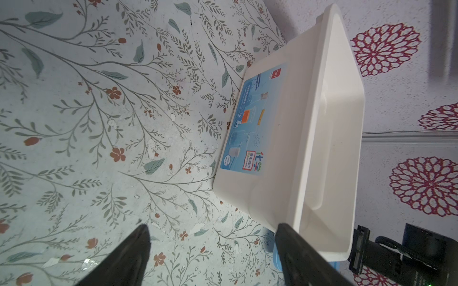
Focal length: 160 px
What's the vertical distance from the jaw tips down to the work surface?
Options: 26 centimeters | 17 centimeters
17 centimeters

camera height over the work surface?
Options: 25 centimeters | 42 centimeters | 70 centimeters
25 centimeters

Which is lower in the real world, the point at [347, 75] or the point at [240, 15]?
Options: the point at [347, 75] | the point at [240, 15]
the point at [240, 15]

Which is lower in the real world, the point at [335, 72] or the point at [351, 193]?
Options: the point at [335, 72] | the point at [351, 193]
the point at [335, 72]

